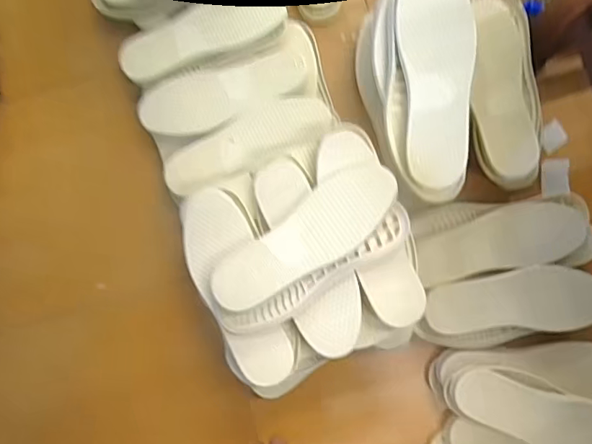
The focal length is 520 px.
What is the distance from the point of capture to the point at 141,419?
85.1 cm

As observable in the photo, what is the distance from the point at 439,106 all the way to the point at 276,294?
331 millimetres

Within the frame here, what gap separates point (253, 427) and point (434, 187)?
0.497 metres

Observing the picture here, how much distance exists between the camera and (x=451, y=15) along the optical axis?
702 mm

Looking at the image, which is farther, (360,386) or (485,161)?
(360,386)

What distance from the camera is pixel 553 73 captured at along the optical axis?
2.920 ft

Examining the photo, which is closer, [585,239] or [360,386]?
[585,239]

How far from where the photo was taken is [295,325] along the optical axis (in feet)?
2.334

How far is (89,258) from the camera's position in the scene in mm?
884

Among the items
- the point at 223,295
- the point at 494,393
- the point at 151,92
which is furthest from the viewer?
the point at 151,92

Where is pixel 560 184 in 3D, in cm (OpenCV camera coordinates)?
(45.7, -6.5, 90.1)

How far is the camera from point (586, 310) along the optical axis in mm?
792

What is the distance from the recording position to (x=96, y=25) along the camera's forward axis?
0.887 metres

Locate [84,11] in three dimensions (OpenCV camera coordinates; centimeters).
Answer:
(-35.9, -35.7, 88.3)

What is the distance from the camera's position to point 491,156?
2.633 feet

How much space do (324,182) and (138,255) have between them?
36.9 centimetres

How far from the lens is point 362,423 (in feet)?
3.029

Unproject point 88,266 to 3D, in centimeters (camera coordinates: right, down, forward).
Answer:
(-35.1, 7.5, 88.3)

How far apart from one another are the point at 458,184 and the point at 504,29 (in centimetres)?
26.5

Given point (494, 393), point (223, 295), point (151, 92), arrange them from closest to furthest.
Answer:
1. point (223, 295)
2. point (494, 393)
3. point (151, 92)

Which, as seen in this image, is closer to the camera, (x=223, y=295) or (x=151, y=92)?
(x=223, y=295)

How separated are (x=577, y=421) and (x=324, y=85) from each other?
2.155 feet

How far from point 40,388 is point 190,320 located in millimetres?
273
